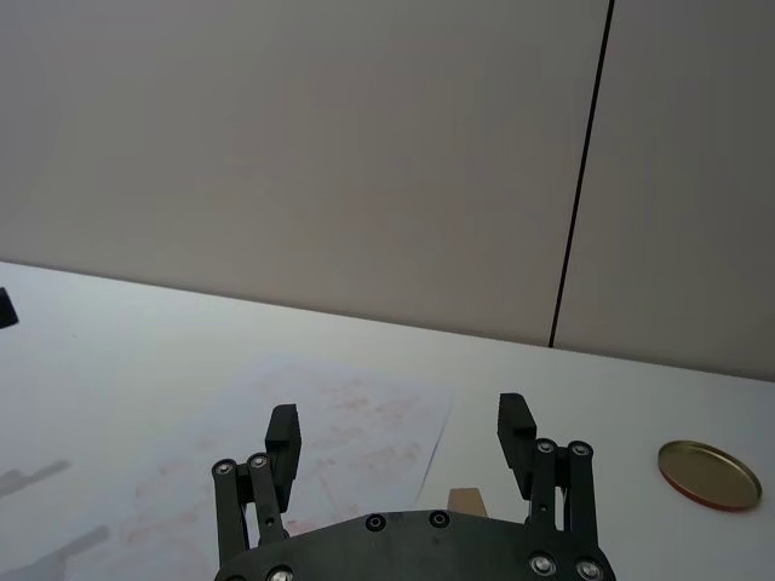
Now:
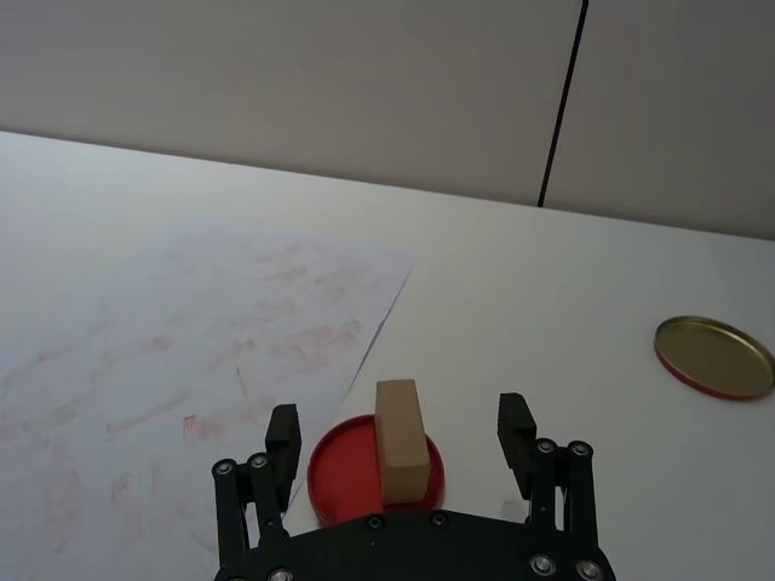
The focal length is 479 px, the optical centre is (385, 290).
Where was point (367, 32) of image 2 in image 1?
[412, 216]
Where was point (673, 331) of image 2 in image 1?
[672, 452]
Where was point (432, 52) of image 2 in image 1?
[462, 231]
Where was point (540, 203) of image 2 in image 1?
[551, 344]
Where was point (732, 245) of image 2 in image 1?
[711, 380]
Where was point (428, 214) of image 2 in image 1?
[460, 354]
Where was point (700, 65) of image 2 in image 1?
[664, 246]
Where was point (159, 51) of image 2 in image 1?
[245, 223]
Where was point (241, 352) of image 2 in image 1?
[325, 468]
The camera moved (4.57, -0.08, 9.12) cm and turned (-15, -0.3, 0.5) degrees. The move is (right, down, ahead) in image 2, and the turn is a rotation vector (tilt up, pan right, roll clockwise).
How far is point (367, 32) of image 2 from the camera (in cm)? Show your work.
Match in image 1: (412, 216)
Lens distortion: small
With the camera's turn undone = (412, 216) rotated by (15, 0.3, -0.5) degrees = (416, 79)
Parallax in x = 416 − 367 = 49 px
Pixels from centre = 416 − 385 = 31 px
Depth = (focal length × move right − pixels from centre × move ahead) ÷ parallax = (479 × 4.57 − 31 × 9.12) ÷ 49 = (2189.03 − 282.72) ÷ 49 = 1906.31 ÷ 49 = 38.9 cm
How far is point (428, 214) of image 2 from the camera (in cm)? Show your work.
Match in image 1: (460, 354)
Lens distortion: small
With the camera's turn undone = (460, 354) rotated by (15, 0.3, -0.5) degrees = (463, 227)
Parallax in x = 463 − 428 = 35 px
Pixels from centre = 463 − 385 = 78 px
Depth = (focal length × move right − pixels from centre × move ahead) ÷ parallax = (479 × 4.57 − 78 × 9.12) ÷ 35 = (2189.03 − 711.36) ÷ 35 = 1477.67 ÷ 35 = 42.2 cm
